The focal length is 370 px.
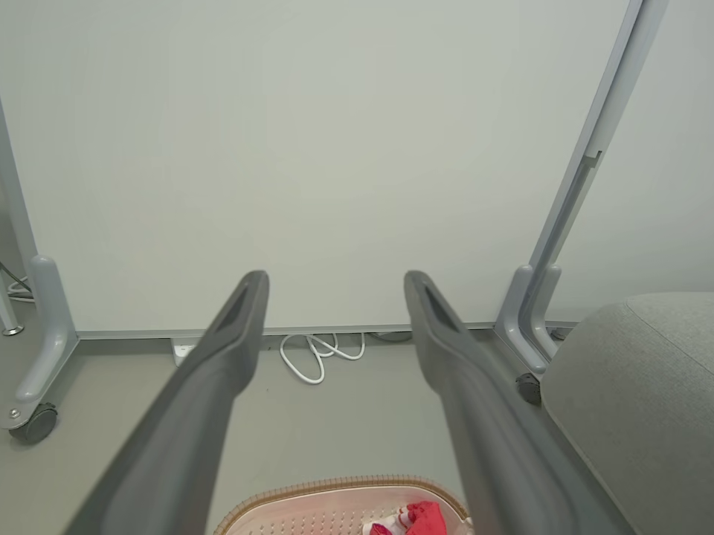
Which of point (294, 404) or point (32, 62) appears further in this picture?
point (294, 404)

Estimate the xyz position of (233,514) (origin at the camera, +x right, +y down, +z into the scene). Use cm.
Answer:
(-13.1, 26.5, 38.7)

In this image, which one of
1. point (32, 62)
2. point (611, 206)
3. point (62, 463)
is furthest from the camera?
point (611, 206)

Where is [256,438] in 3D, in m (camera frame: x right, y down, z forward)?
(-0.175, 0.301, 0.640)

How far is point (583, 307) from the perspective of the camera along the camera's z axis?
3.105 ft

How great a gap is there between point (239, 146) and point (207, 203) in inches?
4.52

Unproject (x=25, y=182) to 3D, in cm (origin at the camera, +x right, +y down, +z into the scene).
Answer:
(-52.2, -13.4, 53.8)

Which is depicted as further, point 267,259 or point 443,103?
point 267,259

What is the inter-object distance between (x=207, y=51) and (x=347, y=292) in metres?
0.493

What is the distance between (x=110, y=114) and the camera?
516mm

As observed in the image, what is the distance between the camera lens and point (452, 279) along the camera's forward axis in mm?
809

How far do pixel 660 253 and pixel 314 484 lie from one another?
0.972 m

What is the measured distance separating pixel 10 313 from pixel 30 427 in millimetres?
342

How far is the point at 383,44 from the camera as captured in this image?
0.544 m

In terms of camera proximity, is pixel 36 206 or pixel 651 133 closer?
pixel 36 206

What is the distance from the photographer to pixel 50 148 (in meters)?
0.522

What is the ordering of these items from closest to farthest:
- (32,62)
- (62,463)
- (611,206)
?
(32,62) < (62,463) < (611,206)

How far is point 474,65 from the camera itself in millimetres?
587

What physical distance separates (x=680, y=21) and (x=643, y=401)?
0.660 meters

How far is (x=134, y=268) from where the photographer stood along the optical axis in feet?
2.123

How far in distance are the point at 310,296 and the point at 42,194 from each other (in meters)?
0.490

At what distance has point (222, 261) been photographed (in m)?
0.674

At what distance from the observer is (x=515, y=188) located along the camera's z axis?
72.2 cm
